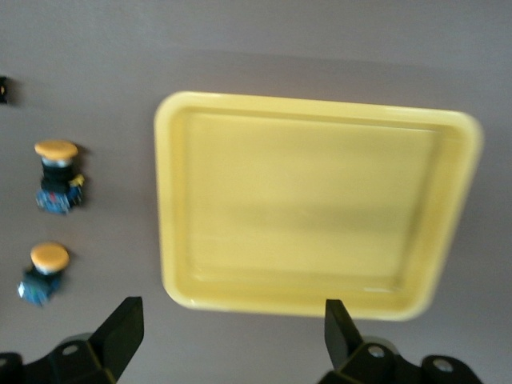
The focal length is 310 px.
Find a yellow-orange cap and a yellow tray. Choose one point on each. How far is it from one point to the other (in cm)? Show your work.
Yellow-orange cap: pixel (50, 258), depth ≈ 38.1 cm
Yellow tray: pixel (298, 203), depth ≈ 37.3 cm
Gap across the image ≈ 31.3 cm
Depth gap = 38.1 - 37.3 = 0.8 cm
Total distance = √(gap across the image² + depth gap²) = √(31.3² + 0.8²) = 31.3 cm
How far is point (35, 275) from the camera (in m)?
0.388
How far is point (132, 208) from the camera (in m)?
0.380
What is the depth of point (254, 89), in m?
0.327
